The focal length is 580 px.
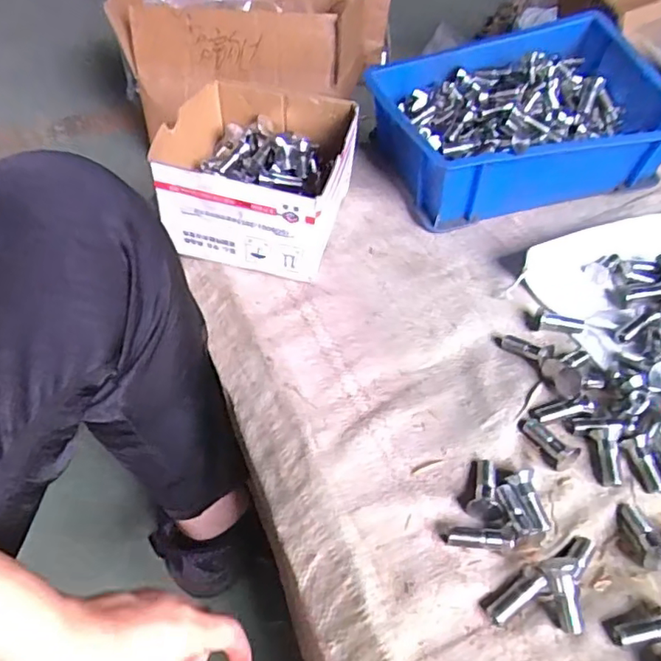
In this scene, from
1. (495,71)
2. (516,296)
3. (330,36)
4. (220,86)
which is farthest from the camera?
(330,36)

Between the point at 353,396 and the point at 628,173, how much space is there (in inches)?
14.05

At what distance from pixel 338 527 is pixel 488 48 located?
1.592ft

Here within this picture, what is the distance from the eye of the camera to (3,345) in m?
0.297

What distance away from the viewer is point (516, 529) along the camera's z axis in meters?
0.327

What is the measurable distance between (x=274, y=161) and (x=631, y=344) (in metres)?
0.318

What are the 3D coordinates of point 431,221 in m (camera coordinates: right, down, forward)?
(0.091, -0.099, 0.523)

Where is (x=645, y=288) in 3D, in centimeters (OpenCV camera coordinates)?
(26.1, -3.5, 47.8)

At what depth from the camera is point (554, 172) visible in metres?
0.506

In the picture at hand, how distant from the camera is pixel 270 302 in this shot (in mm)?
449

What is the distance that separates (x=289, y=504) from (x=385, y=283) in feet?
0.667

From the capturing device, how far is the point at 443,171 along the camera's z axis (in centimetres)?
47.5

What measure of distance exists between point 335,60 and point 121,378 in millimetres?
820

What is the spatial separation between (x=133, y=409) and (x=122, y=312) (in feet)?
0.258

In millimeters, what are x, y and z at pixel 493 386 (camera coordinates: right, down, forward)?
(116, 40, 410)

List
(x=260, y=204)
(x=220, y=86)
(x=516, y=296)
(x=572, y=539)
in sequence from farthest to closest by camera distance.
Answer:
(x=220, y=86)
(x=516, y=296)
(x=260, y=204)
(x=572, y=539)

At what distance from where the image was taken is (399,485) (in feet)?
1.157

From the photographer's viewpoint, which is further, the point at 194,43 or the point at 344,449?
the point at 194,43

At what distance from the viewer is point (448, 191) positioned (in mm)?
496

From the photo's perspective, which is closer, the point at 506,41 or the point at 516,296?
the point at 516,296

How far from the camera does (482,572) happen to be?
32.1 centimetres

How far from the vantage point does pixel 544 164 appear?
492 mm

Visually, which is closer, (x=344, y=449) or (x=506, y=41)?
(x=344, y=449)
